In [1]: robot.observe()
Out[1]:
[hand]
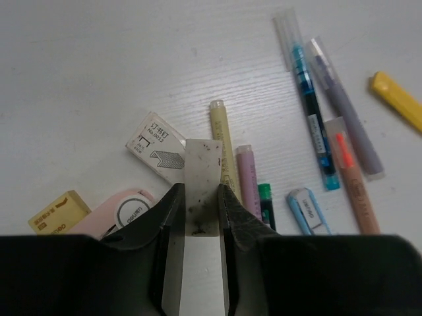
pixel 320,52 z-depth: 0.196 m
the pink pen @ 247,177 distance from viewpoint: 0.185 m
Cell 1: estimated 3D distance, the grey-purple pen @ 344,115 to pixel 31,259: 0.208 m
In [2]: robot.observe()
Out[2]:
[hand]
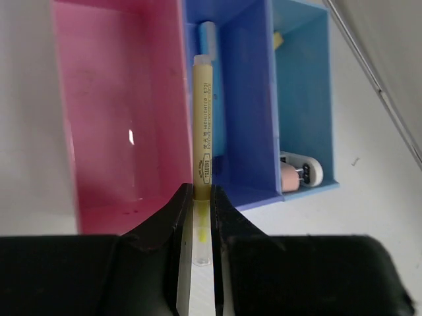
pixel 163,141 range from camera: 0.213 m
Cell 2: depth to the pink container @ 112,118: 0.209 m
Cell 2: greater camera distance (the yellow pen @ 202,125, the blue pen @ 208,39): the blue pen
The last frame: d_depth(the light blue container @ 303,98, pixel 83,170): 0.066 m
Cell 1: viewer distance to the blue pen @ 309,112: 0.194 m
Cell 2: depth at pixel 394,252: 0.453 m
